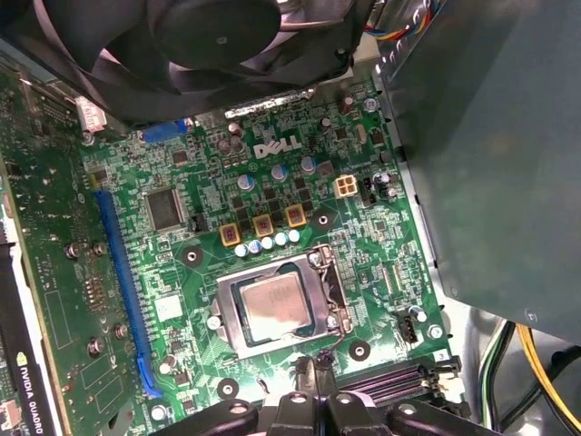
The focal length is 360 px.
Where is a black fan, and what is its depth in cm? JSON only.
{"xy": [152, 59], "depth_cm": 11.7}
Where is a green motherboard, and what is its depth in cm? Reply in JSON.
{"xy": [265, 218], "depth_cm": 19.1}
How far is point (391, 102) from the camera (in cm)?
20.8
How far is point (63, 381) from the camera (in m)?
0.125
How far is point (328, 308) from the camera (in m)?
0.195
